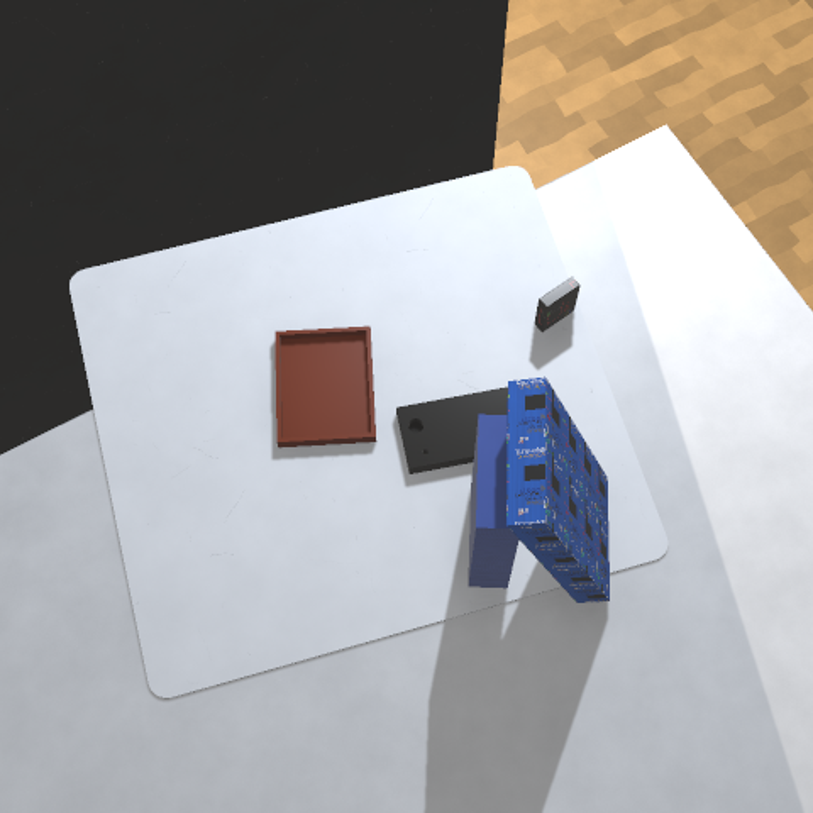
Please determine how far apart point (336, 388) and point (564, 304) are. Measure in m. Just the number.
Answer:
0.229
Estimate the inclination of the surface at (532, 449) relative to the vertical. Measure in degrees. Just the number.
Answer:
70
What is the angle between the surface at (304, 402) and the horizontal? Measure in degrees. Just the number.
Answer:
0
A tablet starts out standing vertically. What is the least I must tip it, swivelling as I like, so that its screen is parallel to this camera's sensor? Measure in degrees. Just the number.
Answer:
67
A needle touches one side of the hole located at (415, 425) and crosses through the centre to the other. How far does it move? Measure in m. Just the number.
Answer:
0.014
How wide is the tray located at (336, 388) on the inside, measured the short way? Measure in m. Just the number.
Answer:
0.082
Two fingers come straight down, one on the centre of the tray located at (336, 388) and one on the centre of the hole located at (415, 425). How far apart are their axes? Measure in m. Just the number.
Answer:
0.095
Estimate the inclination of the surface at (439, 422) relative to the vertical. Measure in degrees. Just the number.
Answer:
90
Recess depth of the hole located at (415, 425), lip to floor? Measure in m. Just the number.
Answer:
0.008
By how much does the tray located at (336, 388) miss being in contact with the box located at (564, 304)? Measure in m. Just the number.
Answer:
0.157
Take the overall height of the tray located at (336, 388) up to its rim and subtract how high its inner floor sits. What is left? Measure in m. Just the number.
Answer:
0.009
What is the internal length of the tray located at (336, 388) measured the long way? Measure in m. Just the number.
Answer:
0.105
